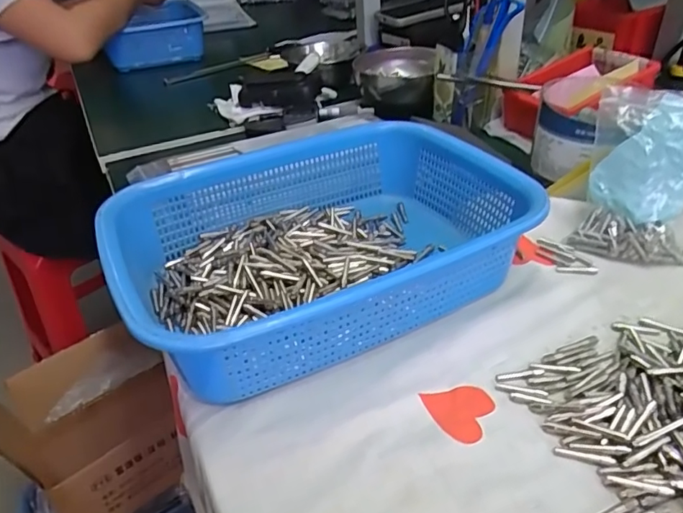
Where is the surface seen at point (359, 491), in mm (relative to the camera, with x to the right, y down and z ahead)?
(9, 120, 272)

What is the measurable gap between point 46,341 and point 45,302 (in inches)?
7.03

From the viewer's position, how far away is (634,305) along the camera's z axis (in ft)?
1.230

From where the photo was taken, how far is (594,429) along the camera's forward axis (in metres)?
0.289

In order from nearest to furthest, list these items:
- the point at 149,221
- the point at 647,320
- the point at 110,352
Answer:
the point at 647,320 → the point at 149,221 → the point at 110,352

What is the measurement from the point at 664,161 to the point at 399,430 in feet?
0.927

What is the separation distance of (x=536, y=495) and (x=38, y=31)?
0.883 metres

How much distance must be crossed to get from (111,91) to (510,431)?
0.943 m

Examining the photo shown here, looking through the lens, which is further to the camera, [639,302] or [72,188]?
[72,188]

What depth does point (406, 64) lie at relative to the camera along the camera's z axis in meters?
0.726

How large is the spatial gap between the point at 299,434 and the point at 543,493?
0.131 metres

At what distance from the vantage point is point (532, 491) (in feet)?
0.884

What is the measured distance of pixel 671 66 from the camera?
72.8 centimetres

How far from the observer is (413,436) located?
0.297 metres

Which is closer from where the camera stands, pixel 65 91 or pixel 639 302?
pixel 639 302

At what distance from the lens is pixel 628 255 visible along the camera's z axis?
16.14 inches

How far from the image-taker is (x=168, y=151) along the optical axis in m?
0.655

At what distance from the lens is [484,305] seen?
382mm

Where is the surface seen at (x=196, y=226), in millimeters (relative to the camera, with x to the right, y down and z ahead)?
(-120, -25, 444)

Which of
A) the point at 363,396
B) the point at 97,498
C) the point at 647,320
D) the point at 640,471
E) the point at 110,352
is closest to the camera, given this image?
the point at 640,471

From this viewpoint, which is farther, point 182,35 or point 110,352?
point 182,35

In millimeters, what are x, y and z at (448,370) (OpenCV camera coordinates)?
(67, 71, 333)

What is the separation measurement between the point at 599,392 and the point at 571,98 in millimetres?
330
